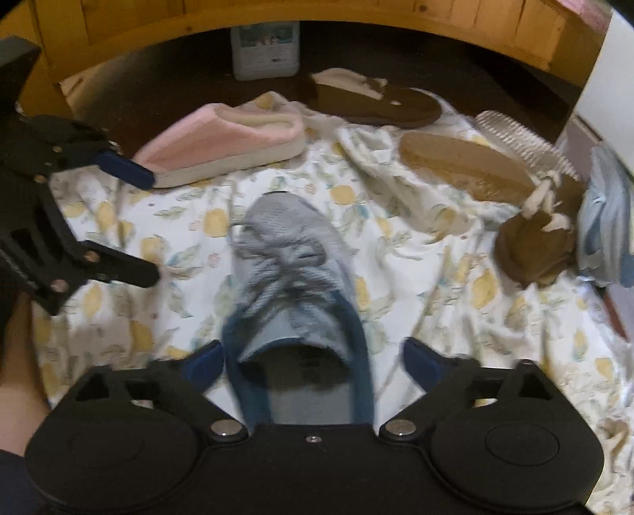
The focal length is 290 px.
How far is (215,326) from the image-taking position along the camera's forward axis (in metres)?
0.258

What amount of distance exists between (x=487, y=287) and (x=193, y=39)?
105.5 centimetres

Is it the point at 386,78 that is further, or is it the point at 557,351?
the point at 386,78

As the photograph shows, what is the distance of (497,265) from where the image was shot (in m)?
0.291

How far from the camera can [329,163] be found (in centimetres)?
37.6

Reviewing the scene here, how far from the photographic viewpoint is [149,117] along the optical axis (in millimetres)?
455

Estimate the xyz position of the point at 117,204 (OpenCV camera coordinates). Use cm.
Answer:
(-26.8, -9.7, 32.7)

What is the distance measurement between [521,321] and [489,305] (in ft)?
0.142

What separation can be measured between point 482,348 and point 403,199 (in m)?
0.184

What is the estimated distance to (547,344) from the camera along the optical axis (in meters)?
0.240

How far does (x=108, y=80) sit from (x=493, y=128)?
104.6cm

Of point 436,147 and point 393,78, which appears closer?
point 436,147

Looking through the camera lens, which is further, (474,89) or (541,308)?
(474,89)

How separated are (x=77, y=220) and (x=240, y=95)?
380 millimetres

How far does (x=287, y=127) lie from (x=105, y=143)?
0.247 m

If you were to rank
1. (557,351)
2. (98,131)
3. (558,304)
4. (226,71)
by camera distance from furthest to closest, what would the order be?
(226,71)
(558,304)
(557,351)
(98,131)

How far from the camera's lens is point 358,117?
41.2 centimetres

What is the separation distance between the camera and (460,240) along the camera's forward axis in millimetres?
315

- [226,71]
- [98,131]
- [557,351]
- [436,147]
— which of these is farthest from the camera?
[226,71]

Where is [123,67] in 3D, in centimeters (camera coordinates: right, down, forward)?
(-63.6, -69.1, 63.8)

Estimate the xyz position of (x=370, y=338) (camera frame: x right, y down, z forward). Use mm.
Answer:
(50, 57, 256)

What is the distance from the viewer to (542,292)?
0.925 ft

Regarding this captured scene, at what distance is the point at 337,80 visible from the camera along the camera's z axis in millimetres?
386
